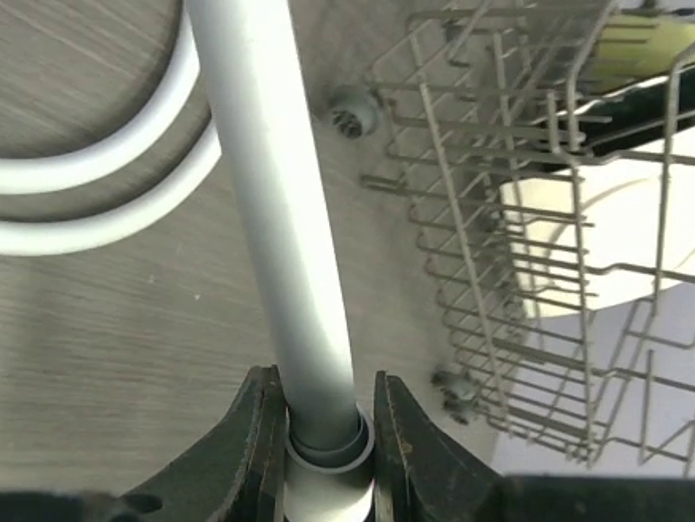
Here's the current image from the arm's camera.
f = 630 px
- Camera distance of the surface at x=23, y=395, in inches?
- Somewhere near 10.9 in.
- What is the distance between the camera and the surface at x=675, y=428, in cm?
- About 76.8 cm.
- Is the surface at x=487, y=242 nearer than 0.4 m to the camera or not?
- No
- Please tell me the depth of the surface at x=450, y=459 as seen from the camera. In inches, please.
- Depth: 3.5 in.
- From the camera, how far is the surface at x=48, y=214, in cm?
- 27.3 cm from the camera.
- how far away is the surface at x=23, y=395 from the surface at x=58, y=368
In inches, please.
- Straight line: 0.8 in.
